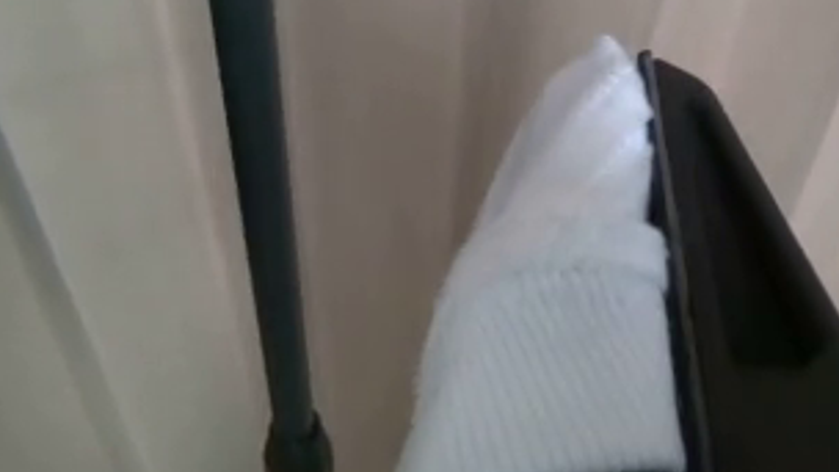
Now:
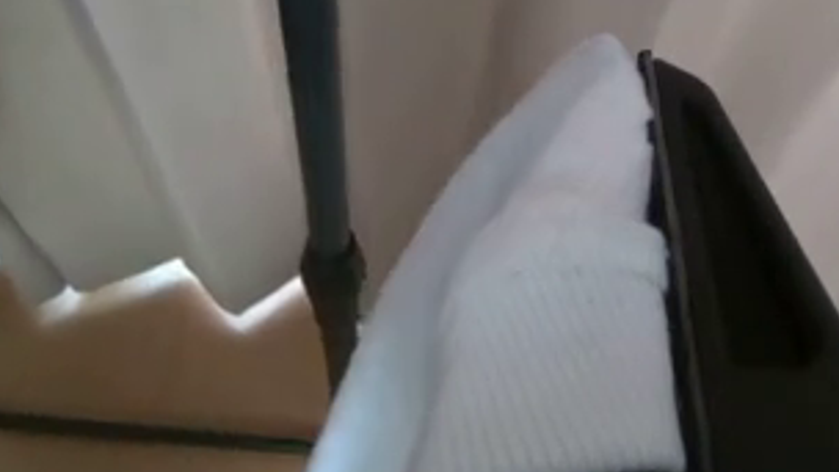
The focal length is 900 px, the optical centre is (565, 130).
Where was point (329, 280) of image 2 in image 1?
[297, 468]
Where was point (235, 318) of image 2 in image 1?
out of view
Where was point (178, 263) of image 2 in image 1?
out of view
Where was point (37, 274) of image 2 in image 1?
out of view
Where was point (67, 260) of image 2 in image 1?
out of view
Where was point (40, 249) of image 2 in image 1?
out of view
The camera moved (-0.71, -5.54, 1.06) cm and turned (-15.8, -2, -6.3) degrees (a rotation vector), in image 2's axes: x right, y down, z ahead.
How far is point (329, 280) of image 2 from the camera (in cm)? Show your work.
In image 1: (297, 468)
Lens distortion: small
With the camera's turn undone = (297, 468) rotated by (15.8, 2, 6.3) degrees = (325, 177)
Parallax in y = 177 - 280 = -103 px
Pixels from centre = 177 - 130 = 47 px
Depth = (focal length * move down - pixels from centre * move ahead) / parallax = (900 * (-5.54) - 47 * 1.06) / (-103) = (-4986 - 49.82) / (-103) = -5035.82 / (-103) = 48.9 cm
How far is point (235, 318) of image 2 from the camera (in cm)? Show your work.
In image 1: out of view, so can't triangulate
Estimated depth: about 129.9 cm
